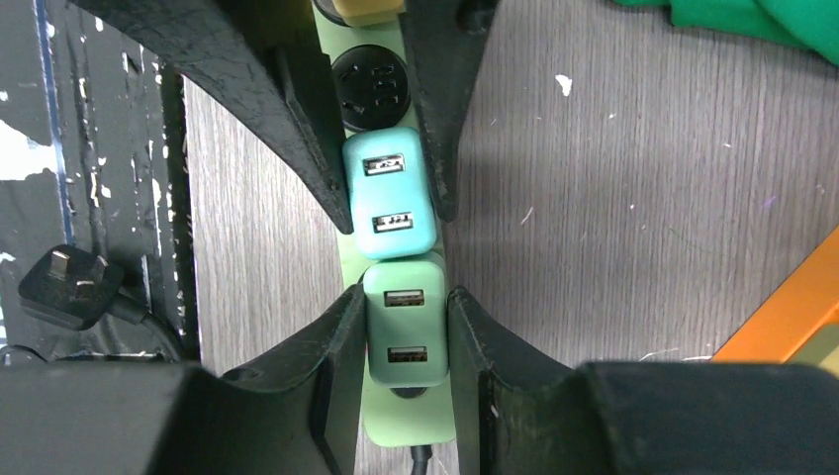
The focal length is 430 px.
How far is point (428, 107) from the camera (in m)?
0.10
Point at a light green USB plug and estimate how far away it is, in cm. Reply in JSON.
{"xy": [403, 281], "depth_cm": 13.2}
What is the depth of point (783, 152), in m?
0.20
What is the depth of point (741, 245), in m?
0.21
